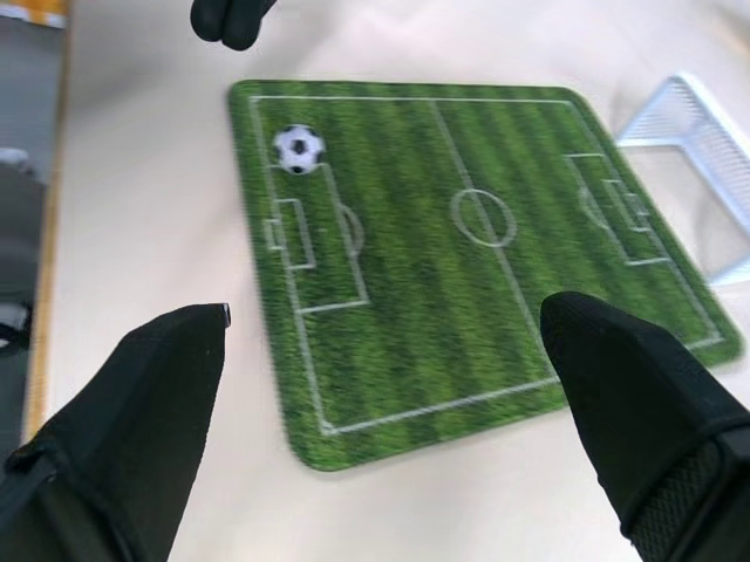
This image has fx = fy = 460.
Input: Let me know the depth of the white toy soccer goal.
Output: 29 cm.
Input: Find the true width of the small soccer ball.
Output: 2 cm.
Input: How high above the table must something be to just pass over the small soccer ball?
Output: 2 cm.
